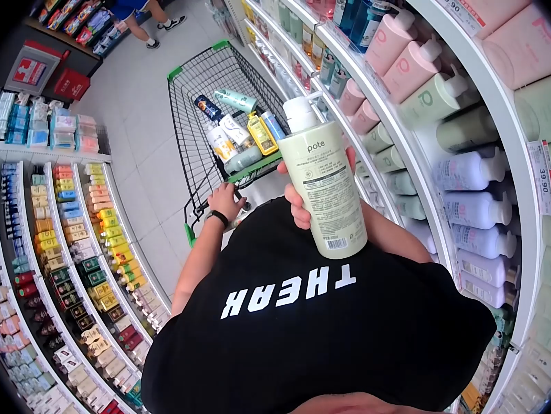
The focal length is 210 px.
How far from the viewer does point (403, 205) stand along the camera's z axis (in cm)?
63.4

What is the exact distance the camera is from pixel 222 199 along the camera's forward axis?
24.44 inches

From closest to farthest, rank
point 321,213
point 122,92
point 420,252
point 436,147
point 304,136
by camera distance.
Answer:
point 304,136 < point 321,213 < point 420,252 < point 436,147 < point 122,92

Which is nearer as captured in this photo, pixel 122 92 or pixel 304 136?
pixel 304 136

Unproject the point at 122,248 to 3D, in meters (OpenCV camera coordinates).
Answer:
(-1.342, 0.350, 1.456)

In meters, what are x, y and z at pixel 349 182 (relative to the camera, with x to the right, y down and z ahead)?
(0.091, -0.030, 0.248)

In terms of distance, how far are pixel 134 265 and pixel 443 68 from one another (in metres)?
2.182

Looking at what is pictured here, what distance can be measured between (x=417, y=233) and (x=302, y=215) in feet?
1.939

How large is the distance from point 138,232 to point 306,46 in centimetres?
195.8

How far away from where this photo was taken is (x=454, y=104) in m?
0.244

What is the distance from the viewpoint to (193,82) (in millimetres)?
956

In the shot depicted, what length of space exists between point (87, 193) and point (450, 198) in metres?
2.350

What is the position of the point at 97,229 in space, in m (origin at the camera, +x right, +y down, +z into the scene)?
(-1.584, 0.188, 1.364)

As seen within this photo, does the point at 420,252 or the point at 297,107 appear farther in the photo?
the point at 420,252

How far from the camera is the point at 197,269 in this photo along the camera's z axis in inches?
18.03

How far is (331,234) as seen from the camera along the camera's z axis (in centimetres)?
26.6

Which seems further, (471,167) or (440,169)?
(440,169)

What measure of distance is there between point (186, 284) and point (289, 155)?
0.369 m

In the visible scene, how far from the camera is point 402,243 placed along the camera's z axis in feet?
1.107

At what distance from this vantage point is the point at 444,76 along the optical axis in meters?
0.239

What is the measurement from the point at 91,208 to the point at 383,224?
2.127 m

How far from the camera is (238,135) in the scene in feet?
3.421

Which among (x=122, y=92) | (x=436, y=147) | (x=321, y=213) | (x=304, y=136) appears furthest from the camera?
(x=122, y=92)
